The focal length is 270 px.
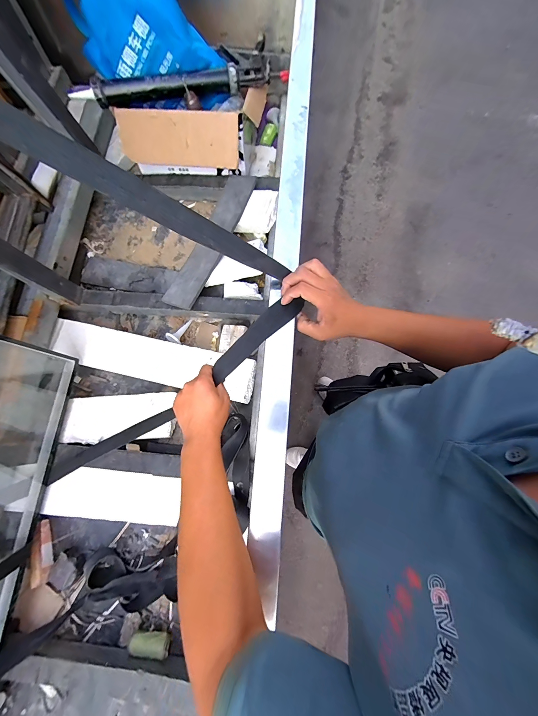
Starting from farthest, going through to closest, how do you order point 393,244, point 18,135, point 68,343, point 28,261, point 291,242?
1. point 393,244
2. point 68,343
3. point 28,261
4. point 291,242
5. point 18,135

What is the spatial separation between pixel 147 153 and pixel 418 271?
5.033 ft

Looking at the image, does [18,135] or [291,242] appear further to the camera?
[291,242]

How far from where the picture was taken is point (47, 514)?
664 millimetres

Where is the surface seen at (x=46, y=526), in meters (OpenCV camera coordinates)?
(-0.576, 0.434, 0.701)

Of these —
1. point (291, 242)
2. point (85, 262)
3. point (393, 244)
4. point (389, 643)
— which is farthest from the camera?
point (393, 244)

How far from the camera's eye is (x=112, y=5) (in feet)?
2.161

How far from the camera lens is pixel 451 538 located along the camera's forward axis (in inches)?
6.80

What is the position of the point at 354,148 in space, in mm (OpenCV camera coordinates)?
(597, -1474, 1891)

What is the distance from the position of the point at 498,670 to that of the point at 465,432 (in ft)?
0.454

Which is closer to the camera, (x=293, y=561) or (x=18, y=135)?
(x=18, y=135)

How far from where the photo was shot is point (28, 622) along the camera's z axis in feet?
2.078

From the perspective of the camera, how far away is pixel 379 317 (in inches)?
16.98

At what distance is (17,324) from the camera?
2.490 ft

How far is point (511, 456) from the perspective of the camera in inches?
7.07

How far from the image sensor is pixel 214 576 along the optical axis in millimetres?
283

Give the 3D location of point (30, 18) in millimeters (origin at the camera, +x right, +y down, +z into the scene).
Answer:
(-789, -1127, 892)

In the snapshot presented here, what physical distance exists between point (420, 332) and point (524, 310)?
1797 mm

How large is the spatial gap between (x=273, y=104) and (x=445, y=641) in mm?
1335

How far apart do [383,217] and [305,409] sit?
132.0 cm

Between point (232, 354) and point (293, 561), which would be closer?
point (232, 354)

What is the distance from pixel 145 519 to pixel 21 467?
0.325m

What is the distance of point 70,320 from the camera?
812 millimetres
